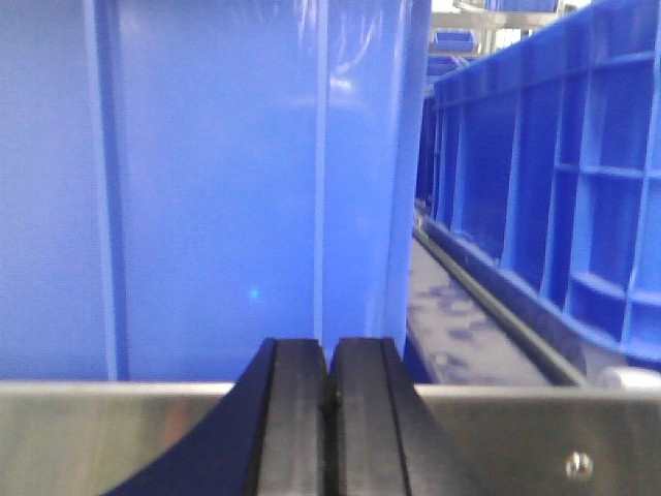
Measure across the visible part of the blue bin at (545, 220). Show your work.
True size ≈ 17.3 cm
Endpoints: (545, 29), (545, 337)
Size in the image = 337 − 29 = 308 px
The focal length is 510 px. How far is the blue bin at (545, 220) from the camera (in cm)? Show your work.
Distance = focal length × true size / size in the image = 510 × 17.3 / 308 = 28.6 cm
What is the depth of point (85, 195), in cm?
19.0
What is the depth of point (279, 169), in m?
0.191
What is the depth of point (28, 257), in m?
0.196
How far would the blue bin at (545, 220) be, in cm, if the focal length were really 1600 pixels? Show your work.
Distance = focal length × true size / size in the image = 1600 × 17.3 / 308 = 89.9 cm
